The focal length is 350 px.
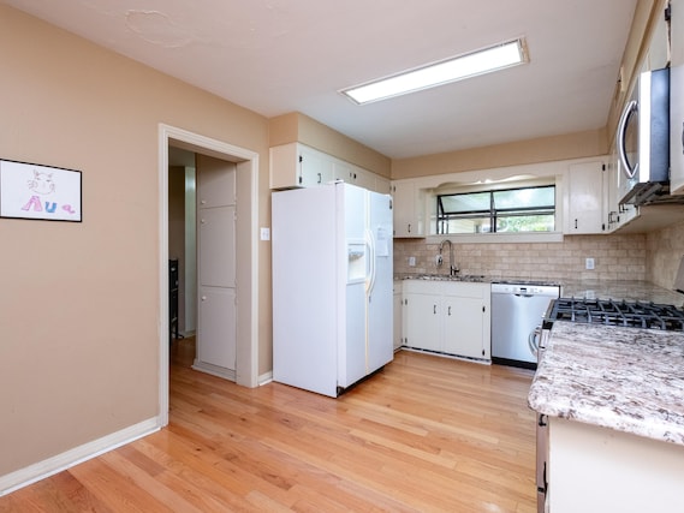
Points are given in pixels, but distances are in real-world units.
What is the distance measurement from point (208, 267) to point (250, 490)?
221 centimetres

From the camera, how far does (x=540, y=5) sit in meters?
1.77

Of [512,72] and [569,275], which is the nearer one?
[512,72]

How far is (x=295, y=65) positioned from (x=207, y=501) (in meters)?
2.55

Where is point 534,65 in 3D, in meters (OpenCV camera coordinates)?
(1.27, -1.26, 2.30)

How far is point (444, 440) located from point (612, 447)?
1.73 m

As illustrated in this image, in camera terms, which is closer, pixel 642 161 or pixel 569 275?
pixel 642 161

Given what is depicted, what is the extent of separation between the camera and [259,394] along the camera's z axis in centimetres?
295

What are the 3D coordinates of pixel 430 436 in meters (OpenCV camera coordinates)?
(0.57, 1.16, 2.26)

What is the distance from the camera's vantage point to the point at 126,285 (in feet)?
7.37

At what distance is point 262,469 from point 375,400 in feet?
3.69

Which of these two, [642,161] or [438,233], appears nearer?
[642,161]

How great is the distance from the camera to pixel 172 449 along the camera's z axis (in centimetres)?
214

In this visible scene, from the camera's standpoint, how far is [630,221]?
85.8 inches

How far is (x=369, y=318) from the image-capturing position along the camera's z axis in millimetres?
3194

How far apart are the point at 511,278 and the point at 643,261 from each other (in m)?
1.21

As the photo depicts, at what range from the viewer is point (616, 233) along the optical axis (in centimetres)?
348

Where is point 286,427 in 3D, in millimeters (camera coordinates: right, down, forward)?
(-378, 1167, 2409)

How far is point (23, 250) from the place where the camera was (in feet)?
6.05

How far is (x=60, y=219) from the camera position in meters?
1.97

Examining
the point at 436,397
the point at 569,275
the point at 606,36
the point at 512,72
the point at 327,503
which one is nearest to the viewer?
the point at 327,503

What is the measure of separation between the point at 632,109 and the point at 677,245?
1.87m

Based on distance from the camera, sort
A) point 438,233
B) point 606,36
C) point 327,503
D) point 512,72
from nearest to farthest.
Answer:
point 327,503 < point 606,36 < point 512,72 < point 438,233
